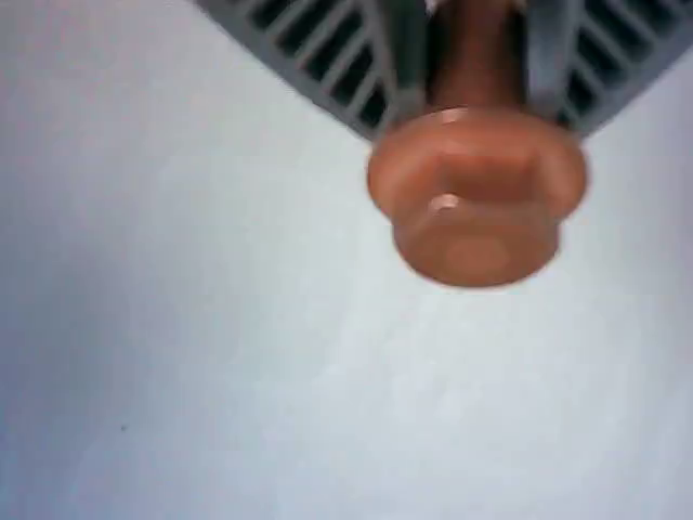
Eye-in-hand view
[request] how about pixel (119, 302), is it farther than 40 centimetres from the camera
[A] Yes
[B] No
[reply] [B] No
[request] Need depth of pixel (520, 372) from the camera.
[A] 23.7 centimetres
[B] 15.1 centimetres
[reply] [A] 23.7 centimetres
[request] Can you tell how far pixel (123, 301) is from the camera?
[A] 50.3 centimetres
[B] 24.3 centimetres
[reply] [B] 24.3 centimetres
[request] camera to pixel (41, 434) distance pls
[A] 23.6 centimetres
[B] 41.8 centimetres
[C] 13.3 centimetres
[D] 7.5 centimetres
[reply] [A] 23.6 centimetres
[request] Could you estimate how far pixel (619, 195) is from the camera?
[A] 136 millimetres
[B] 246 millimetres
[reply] [B] 246 millimetres
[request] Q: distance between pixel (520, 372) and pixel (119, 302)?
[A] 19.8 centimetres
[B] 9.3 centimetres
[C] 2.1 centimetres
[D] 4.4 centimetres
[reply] [A] 19.8 centimetres
